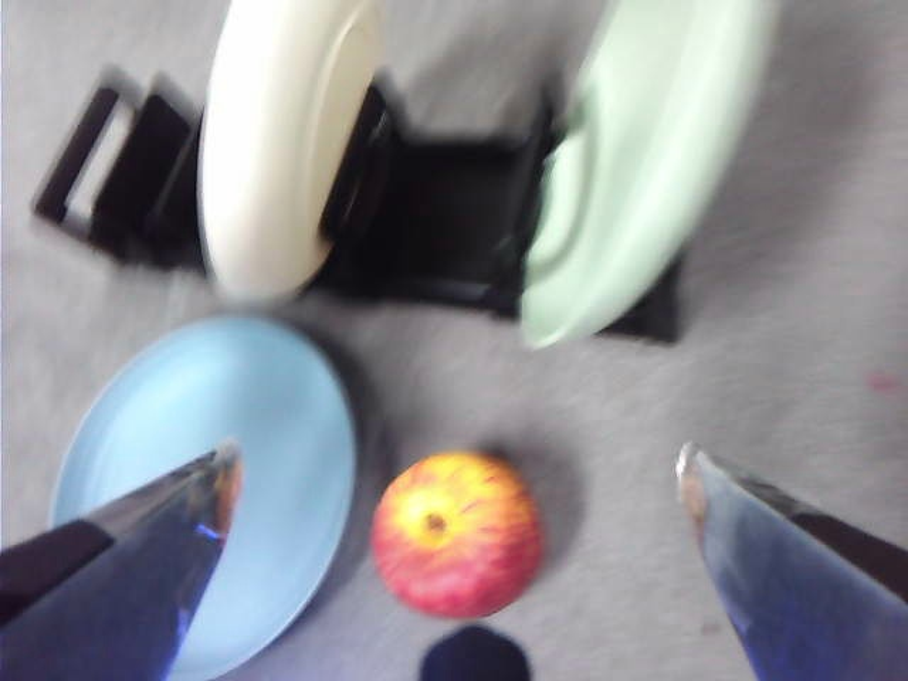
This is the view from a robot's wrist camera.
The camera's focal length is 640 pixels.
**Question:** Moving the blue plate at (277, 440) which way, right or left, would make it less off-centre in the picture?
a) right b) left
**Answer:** a

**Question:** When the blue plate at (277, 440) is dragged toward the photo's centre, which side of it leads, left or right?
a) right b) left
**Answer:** a

